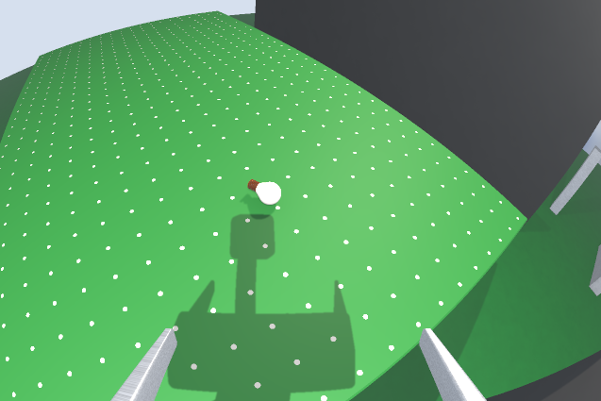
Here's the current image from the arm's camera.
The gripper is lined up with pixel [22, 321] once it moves 28.0 centimeters to the left and 8.6 centimeters down.
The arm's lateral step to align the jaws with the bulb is 3.4 centimeters to the left.
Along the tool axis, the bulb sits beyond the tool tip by 22.4 centimeters.
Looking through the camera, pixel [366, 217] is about 34.3 centimeters away.
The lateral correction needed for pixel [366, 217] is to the right.
